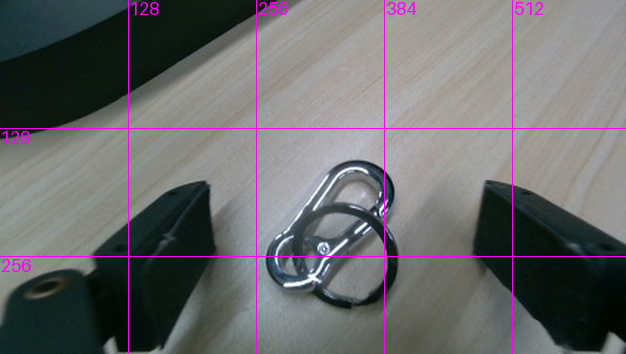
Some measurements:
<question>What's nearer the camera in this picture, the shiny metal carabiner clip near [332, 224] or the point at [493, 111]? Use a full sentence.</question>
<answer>Between the shiny metal carabiner clip near [332, 224] and the point at [493, 111], the one more in the foreground is the shiny metal carabiner clip near [332, 224].</answer>
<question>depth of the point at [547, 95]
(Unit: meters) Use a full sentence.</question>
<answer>The camera sees the point at [547, 95] at a depth of 0.131 m.</answer>
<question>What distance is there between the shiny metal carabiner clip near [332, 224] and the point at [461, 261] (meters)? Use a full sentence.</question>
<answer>The shiny metal carabiner clip near [332, 224] and the point at [461, 261] are 0.042 m apart.</answer>
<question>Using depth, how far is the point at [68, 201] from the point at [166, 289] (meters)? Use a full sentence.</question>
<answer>The estimated distance from the point at [166, 289] to the point at [68, 201] is 0.067 m.</answer>
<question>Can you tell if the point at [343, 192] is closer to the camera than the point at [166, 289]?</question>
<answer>no</answer>
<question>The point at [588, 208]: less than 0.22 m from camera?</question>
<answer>yes</answer>
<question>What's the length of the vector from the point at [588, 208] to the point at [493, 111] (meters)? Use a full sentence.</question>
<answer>As the crow flies, the point at [588, 208] to the point at [493, 111] is 0.047 m.</answer>
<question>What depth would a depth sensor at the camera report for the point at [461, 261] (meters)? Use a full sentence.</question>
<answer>The camera is separated from the point at [461, 261] by 0.101 m.</answer>
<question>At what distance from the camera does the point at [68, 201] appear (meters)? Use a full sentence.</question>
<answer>The camera sees the point at [68, 201] at a depth of 0.106 m.</answer>
